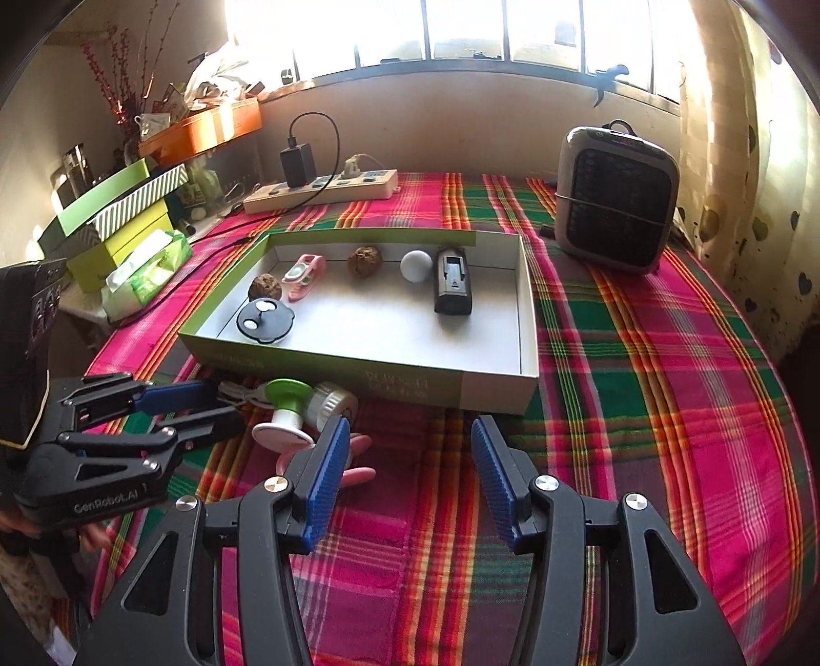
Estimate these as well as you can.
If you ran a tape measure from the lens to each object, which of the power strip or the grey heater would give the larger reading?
the power strip
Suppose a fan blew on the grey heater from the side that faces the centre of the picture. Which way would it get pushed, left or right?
right
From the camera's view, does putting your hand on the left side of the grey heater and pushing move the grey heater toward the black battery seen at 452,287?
no
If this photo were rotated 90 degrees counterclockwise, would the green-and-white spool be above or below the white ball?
below
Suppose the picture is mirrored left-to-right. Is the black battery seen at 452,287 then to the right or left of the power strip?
left
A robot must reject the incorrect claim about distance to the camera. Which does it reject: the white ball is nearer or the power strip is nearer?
the power strip is nearer
